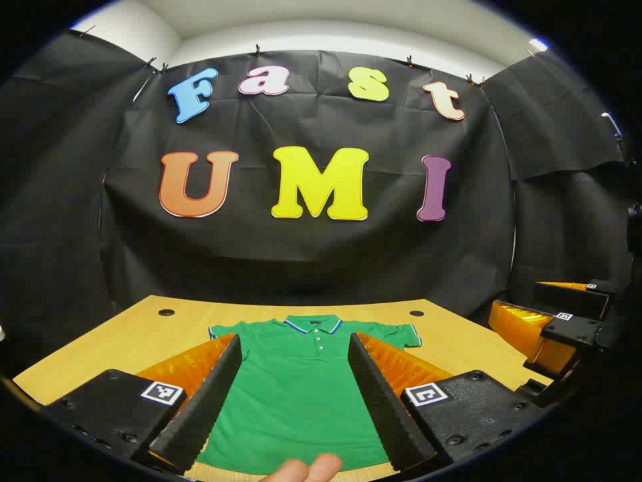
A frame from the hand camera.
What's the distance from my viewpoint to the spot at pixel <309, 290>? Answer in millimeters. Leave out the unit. 714
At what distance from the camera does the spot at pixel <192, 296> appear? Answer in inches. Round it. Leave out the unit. 26
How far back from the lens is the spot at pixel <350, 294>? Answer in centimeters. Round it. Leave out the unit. 74
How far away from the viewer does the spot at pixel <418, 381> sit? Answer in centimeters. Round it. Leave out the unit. 7
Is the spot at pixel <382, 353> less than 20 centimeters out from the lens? Yes.
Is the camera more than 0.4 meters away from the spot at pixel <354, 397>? No.
